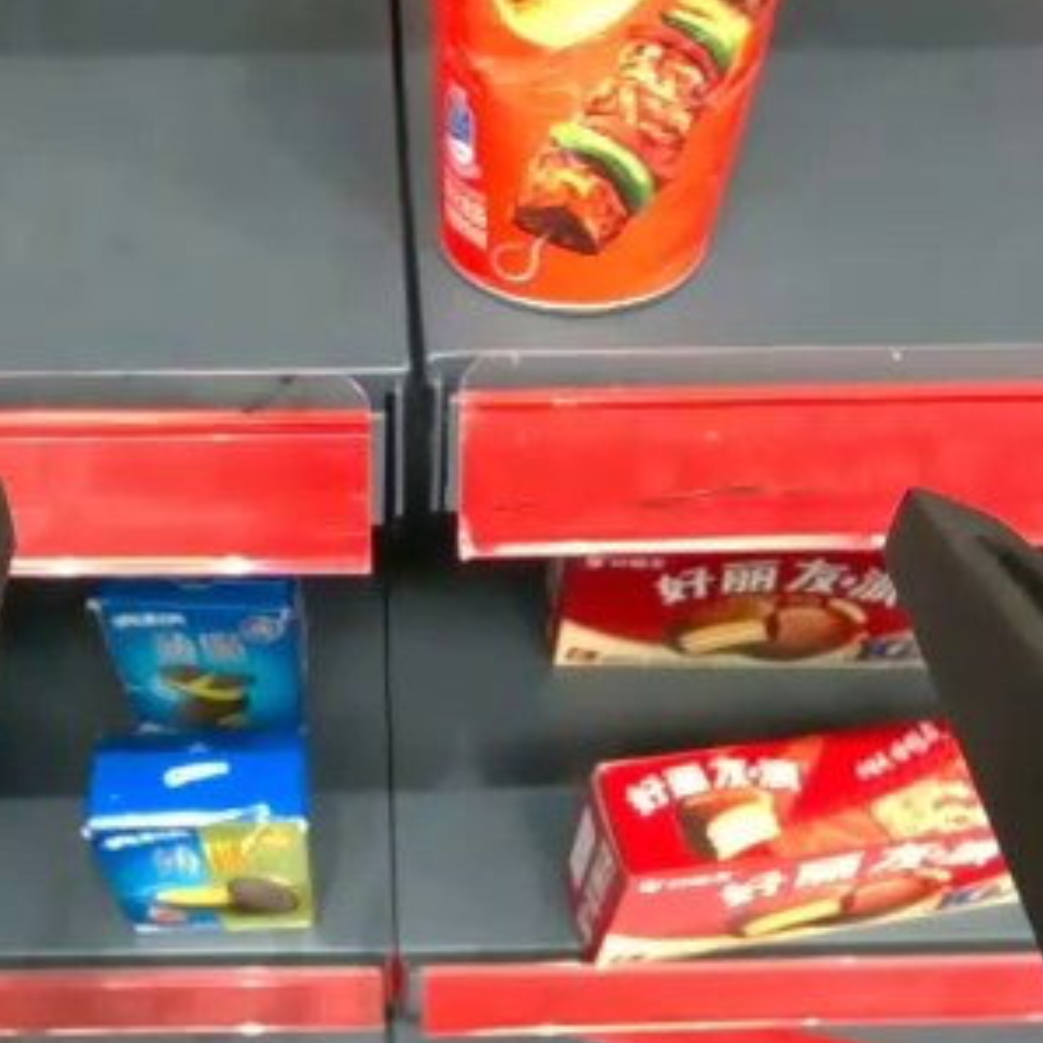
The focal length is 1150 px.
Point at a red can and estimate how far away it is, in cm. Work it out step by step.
Position in the image: (610, 103)
Endpoints: (439, 119), (747, 119)
Span in the image = 747 - 439 = 308 px
Actual span: about 6.7 cm
Distance from the camera = focal length * actual span / span in the image = 1150 * 6.7 / 308 = 25.0 cm
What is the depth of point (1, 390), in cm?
26.3
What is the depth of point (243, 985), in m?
0.601
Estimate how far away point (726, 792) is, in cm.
52.7
